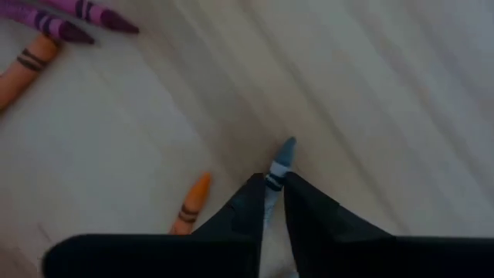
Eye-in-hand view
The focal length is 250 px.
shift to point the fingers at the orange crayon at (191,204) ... Left 0.038m; down 0.013m.
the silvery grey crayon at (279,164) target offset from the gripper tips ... Right 0.002m; up 0.007m; forward 0.003m.
